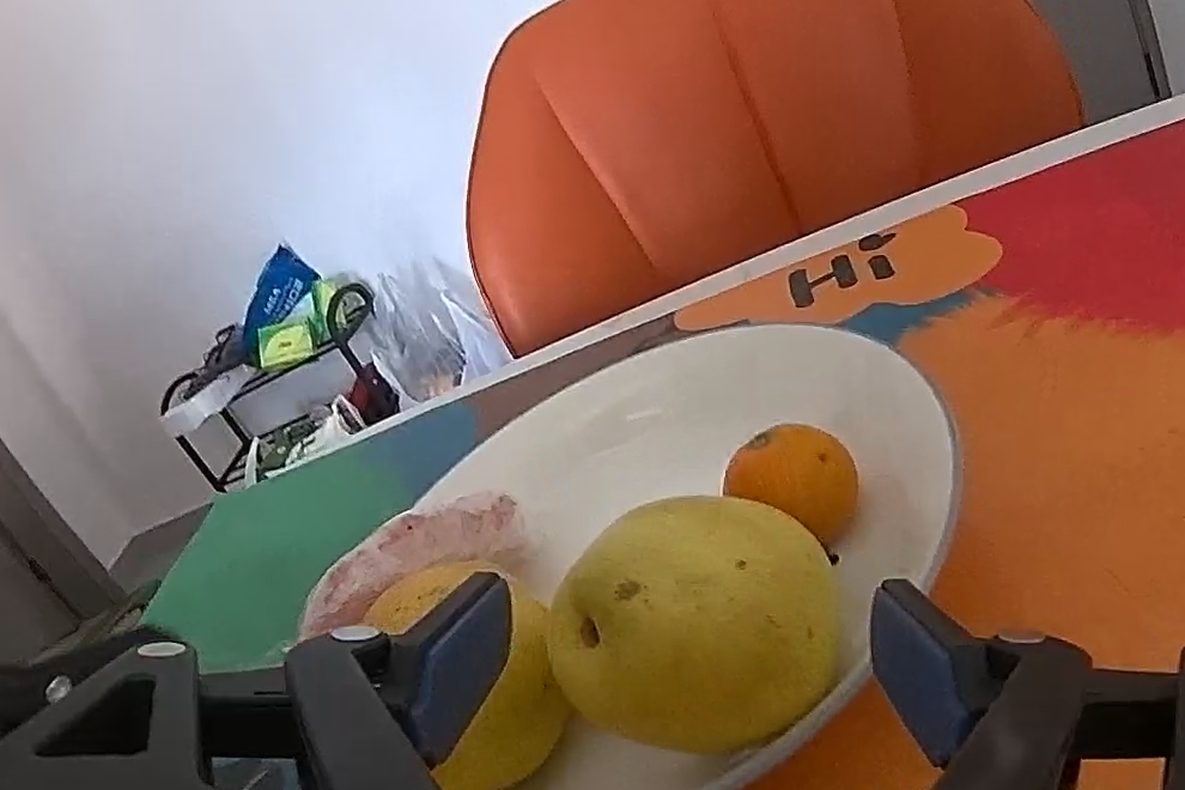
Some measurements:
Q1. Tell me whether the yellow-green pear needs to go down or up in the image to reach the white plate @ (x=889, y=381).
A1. up

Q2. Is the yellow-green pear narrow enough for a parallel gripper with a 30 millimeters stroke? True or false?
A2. false

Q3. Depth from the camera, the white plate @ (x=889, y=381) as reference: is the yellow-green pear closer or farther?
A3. closer

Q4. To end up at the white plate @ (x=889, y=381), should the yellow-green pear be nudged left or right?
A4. right

